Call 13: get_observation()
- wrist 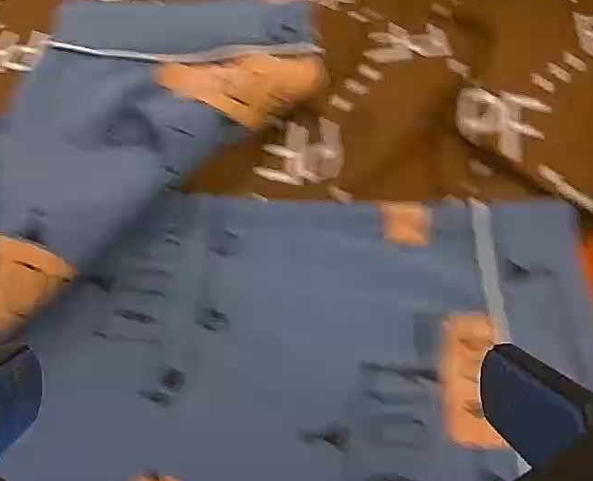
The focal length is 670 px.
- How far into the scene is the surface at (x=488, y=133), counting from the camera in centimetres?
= 24
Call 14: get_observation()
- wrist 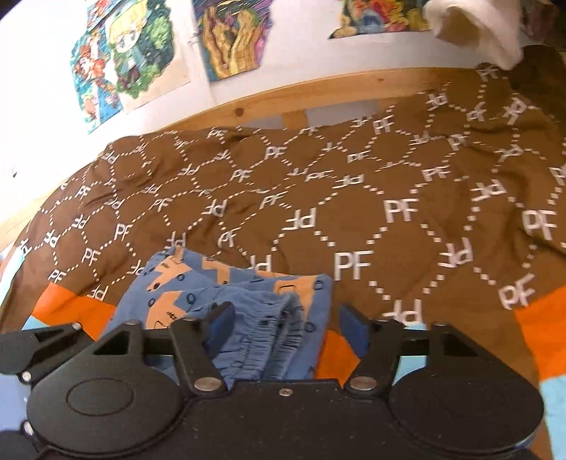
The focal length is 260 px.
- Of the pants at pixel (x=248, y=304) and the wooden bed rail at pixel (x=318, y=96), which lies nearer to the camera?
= pants
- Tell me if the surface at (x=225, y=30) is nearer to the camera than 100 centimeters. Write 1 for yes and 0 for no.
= 1
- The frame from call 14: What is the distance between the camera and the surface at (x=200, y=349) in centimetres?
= 7
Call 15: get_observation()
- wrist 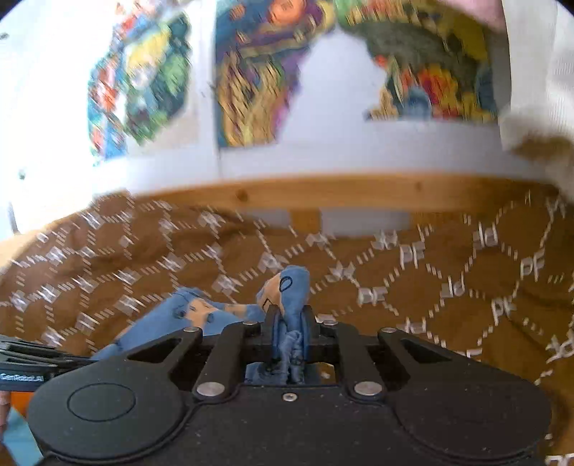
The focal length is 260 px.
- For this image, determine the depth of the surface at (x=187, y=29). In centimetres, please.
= 42
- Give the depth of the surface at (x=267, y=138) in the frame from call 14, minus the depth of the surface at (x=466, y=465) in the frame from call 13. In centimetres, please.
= 28
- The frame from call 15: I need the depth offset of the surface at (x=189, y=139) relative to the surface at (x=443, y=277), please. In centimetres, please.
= 25
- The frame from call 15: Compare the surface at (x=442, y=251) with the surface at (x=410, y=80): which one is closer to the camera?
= surface at (x=442, y=251)
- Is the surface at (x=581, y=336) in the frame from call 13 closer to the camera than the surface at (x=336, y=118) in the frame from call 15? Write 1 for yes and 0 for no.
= 1
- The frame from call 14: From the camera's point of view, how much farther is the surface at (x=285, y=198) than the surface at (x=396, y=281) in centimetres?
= 10
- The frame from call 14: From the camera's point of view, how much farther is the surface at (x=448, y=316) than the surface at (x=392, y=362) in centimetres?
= 10
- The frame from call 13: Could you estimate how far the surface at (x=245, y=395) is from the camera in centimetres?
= 20
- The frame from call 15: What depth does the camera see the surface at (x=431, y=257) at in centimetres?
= 28
